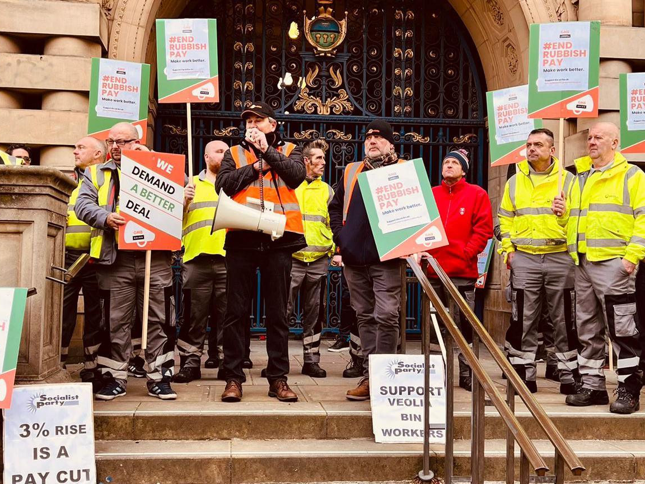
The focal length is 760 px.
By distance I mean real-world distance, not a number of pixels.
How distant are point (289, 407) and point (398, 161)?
7.00 feet

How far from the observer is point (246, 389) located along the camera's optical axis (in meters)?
6.06

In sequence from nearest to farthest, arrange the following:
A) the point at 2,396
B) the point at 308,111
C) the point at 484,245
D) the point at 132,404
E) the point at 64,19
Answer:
the point at 2,396 < the point at 132,404 < the point at 484,245 < the point at 64,19 < the point at 308,111

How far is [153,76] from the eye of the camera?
999cm

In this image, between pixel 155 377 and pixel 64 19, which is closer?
pixel 155 377

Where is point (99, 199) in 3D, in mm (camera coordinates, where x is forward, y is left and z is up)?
(6056, 1786, 343)

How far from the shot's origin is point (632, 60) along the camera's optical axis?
880cm

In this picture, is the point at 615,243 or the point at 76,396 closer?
the point at 76,396

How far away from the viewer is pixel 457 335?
13.6 feet

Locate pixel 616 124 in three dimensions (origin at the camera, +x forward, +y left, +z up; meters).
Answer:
(8.75, -3.38, 1.35)

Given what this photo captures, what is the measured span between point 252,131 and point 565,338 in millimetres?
3159

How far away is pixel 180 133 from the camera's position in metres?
10.0

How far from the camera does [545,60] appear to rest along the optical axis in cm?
677

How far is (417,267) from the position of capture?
5.16 m

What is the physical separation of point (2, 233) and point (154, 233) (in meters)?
1.27

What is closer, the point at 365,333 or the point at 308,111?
the point at 365,333

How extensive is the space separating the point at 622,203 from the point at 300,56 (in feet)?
18.8

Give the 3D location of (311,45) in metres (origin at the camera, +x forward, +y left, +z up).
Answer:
(10.38, 0.15, 2.69)

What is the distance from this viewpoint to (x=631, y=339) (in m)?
5.77

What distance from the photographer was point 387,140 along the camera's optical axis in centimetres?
606

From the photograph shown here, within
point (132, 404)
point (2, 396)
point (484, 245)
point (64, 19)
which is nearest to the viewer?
point (2, 396)

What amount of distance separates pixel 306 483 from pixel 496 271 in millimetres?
5857

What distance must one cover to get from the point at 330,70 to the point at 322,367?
14.9 feet
